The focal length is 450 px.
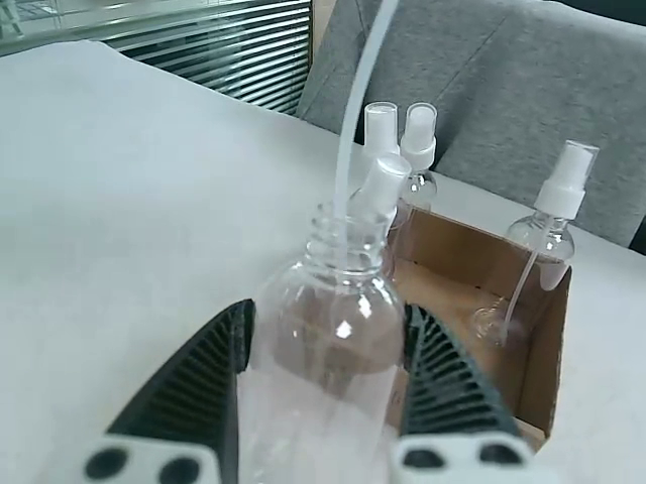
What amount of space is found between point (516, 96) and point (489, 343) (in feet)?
0.82

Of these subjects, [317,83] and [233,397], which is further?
[317,83]

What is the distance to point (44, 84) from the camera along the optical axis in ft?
1.79

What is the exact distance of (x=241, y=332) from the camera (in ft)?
0.39

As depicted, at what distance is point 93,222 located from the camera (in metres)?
0.38

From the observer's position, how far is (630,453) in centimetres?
29.4

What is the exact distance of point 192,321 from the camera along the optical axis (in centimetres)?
32.2

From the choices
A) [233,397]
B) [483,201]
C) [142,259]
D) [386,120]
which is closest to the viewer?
[233,397]

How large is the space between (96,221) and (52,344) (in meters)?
0.12

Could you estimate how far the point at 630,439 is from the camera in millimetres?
302

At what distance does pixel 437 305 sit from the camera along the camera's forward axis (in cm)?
36.0

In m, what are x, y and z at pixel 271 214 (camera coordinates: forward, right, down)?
(0.437, -0.059, -0.027)

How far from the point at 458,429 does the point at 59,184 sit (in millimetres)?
426

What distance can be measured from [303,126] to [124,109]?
0.21m

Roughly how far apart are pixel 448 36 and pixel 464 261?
23.5cm

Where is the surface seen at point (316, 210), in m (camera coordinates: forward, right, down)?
(0.457, -0.016, -0.032)

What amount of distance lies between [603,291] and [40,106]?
608 millimetres

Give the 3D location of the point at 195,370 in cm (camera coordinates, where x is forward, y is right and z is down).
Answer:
(9.8, -2.9, 2.7)

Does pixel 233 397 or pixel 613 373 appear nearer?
pixel 233 397

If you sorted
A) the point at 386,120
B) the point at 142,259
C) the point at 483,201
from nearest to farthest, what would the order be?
the point at 386,120 → the point at 142,259 → the point at 483,201

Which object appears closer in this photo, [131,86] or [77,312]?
[77,312]

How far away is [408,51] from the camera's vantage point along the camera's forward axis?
48.5 cm

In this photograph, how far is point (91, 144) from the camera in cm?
46.2
